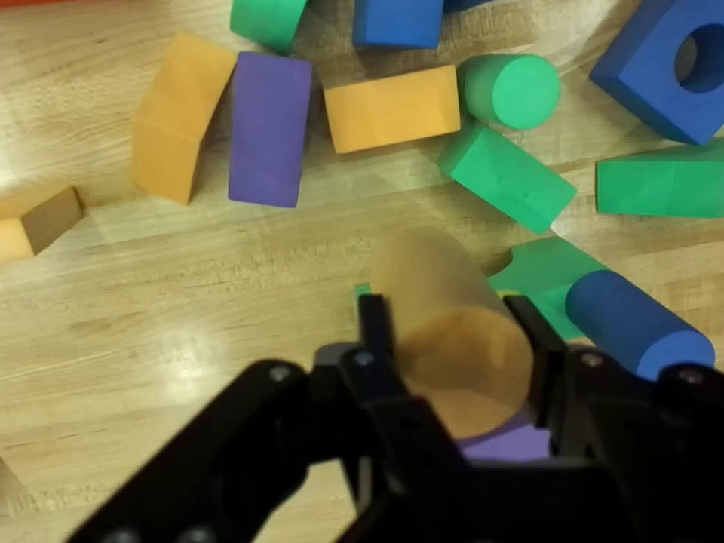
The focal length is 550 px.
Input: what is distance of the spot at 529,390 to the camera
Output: About 14.6 centimeters from the camera.
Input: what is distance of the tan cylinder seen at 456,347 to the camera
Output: About 13.5 centimeters from the camera.
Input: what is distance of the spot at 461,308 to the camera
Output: About 13.3 centimeters from the camera.
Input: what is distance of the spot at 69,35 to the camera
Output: About 32.0 centimeters from the camera.
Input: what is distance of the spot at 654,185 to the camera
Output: About 35.9 centimeters from the camera.
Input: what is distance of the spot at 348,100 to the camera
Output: About 31.0 centimeters from the camera.
